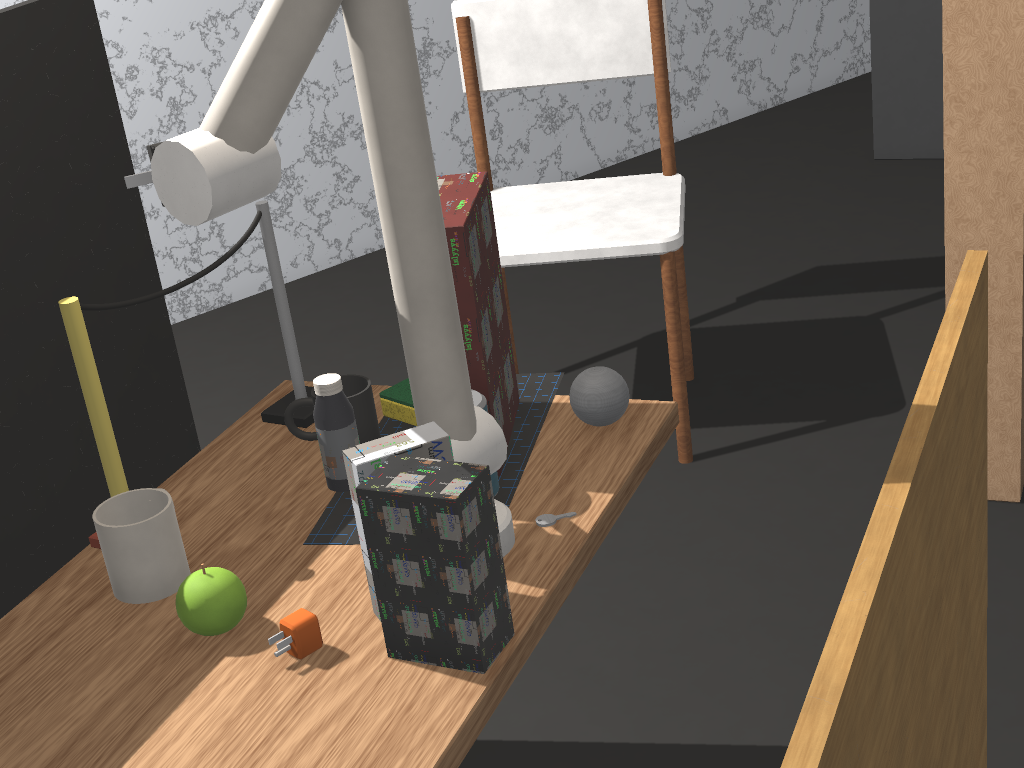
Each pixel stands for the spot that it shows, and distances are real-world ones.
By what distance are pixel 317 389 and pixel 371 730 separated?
46.3cm

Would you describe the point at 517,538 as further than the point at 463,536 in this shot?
Yes

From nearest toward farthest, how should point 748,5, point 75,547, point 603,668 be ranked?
point 75,547 → point 603,668 → point 748,5

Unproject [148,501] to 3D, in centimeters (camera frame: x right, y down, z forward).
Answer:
(-36.6, 11.8, 151.1)

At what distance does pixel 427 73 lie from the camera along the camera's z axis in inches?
168.17

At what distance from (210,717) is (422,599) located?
0.682 ft

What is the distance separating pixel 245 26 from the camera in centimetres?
388.7

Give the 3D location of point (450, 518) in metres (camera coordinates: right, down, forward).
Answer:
(-0.050, 0.110, 1.232)

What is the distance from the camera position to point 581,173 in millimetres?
4723

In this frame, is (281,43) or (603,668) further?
(603,668)

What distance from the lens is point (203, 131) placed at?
123.4 cm

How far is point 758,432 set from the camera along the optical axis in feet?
9.760

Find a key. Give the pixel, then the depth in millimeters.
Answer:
(551, 519), 1516 millimeters

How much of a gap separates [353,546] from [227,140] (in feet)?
1.556

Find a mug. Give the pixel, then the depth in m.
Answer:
(143,546), 1.451 m

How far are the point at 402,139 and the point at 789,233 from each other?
2838mm

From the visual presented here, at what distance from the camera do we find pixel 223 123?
1229mm

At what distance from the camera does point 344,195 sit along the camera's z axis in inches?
165.45

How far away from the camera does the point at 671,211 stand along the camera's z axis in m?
2.842
